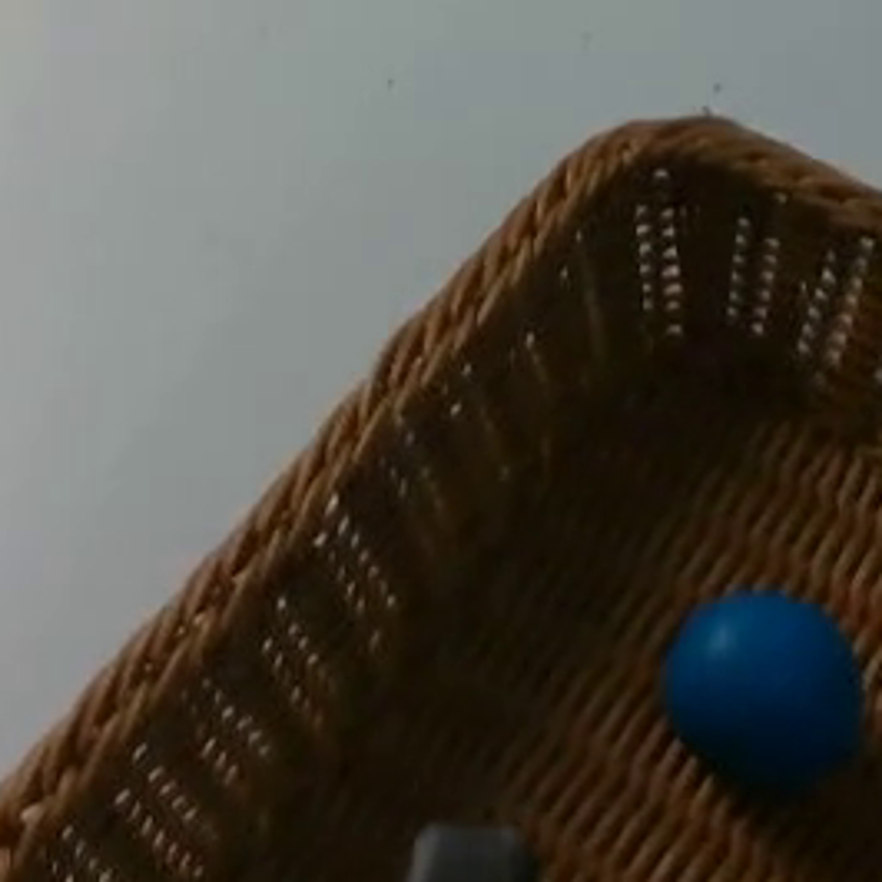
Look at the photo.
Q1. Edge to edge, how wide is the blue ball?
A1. 1.7 inches

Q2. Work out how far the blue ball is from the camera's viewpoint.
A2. 17.8 inches

